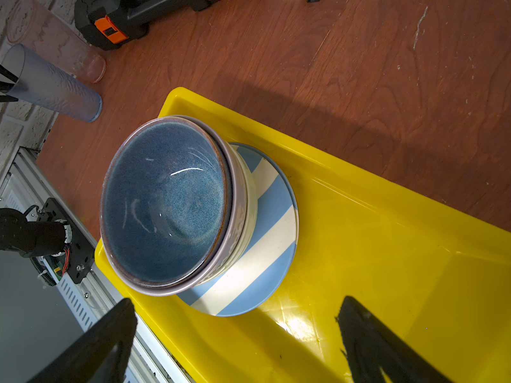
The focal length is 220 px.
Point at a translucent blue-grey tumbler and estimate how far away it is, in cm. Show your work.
Position in the image: (45, 86)
Edges: (39, 105), (61, 70)
Apparent size = √((61 - 39)² + (105 - 70)²) = 41 px
Physical size ≈ 7.3 cm
Distance from the camera = focal length · physical size / apparent size = 220 · 7.3 / 41 = 39.2 cm
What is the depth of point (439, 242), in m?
0.223
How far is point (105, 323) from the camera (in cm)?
7.4
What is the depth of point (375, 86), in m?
0.276
